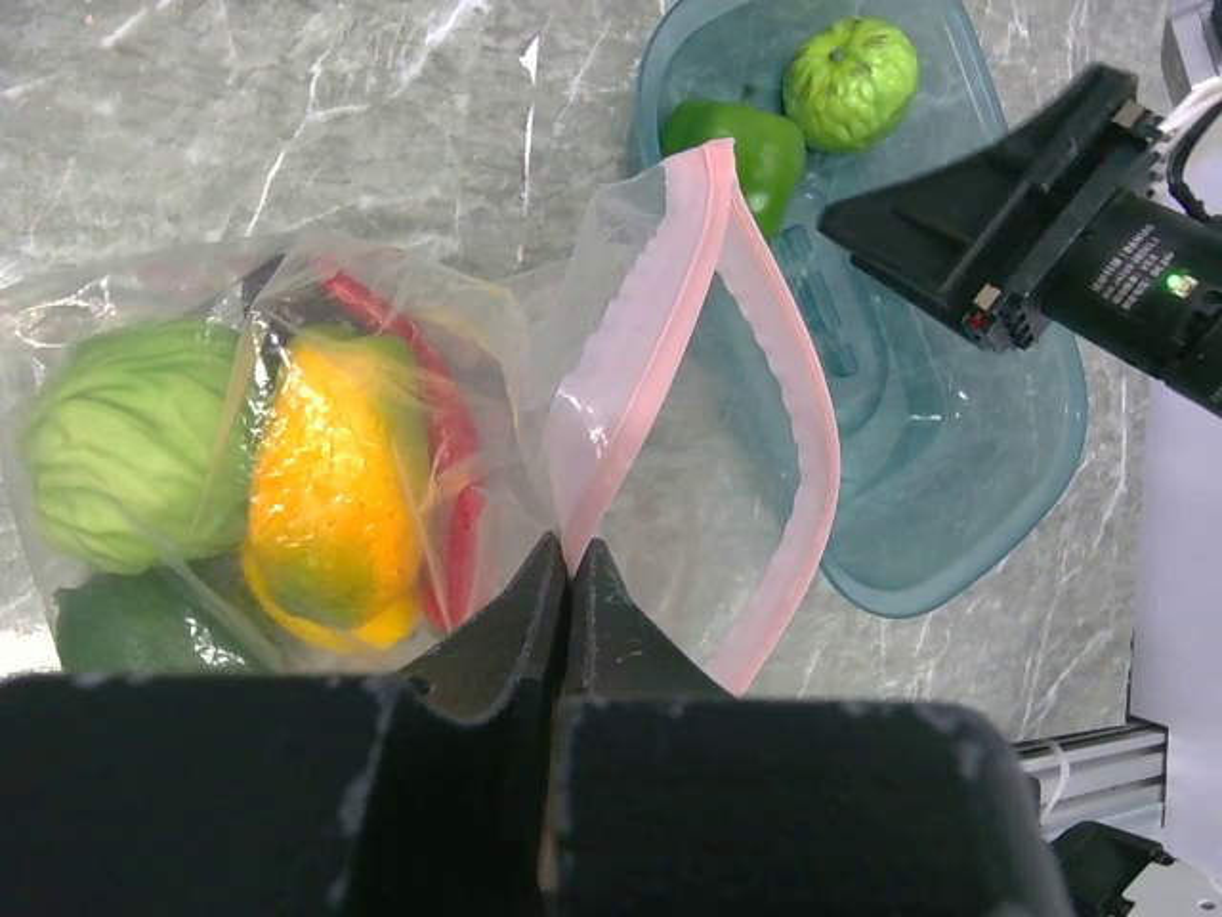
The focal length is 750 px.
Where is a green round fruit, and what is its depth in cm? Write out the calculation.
Position in the image: (854, 77)
Edges: (819, 35), (886, 135)
Span in pixels = sqrt((886 - 819)^2 + (135 - 35)^2) = 120 px
Actual span ≈ 7.1 cm
Depth = focal length * actual span / span in pixels = 750 * 7.1 / 120 = 44.4 cm
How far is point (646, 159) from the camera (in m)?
0.406
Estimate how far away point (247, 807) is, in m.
0.030
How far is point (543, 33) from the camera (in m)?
0.403
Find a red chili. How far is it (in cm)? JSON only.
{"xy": [443, 409], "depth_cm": 28.4}
